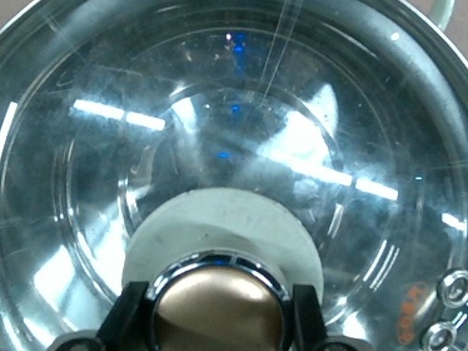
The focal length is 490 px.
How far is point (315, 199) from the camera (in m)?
0.20
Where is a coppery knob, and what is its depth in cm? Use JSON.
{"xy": [218, 325], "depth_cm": 14.1}
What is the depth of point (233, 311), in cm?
14.0
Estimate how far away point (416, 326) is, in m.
0.20
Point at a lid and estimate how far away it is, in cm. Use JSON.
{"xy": [220, 151], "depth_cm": 20.1}
